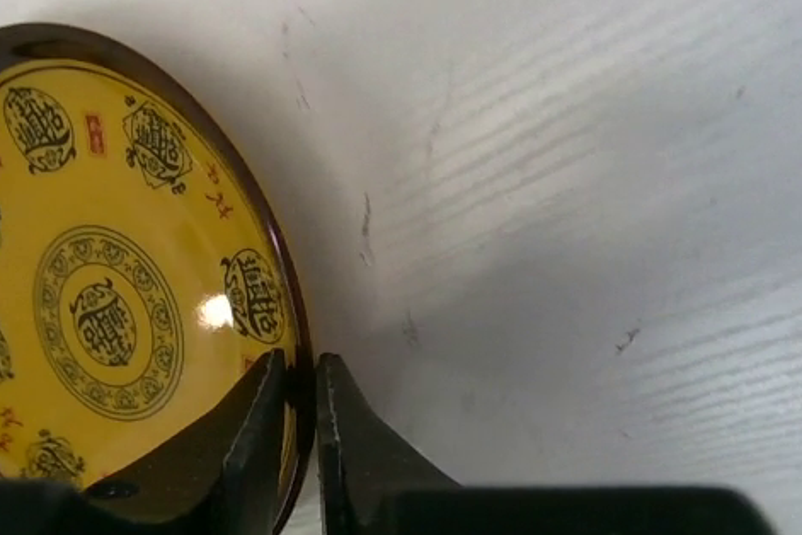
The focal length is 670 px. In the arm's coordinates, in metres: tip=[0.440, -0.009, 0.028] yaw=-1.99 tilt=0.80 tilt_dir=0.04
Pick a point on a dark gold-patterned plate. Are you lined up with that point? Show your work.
Dark gold-patterned plate: at (87, 273)
Spot straight below the gripper: (310, 365)
Offset right in the image ≈ -0.069 m
Offset up in the image ≈ 0.016 m
Image right, in the arm's axes = (cos(yaw), sin(yaw)) = (cos(-1.99), sin(-1.99)) = (-0.407, -0.913)
Image up, in the arm's axes = (-sin(yaw), cos(yaw)) = (0.913, -0.407)
Move = offset right × image right + offset up × image up = -0.069 × (-0.407, -0.913) + 0.016 × (0.913, -0.407) = (0.043, 0.056) m
New position = tip + move = (0.440, -0.009) + (0.043, 0.056) = (0.483, 0.047) m
Distance to move = √(0.043² + 0.056²) = 0.071 m
Lined up (within 0.02 m)? 0.071 ≥ 0.02, so no
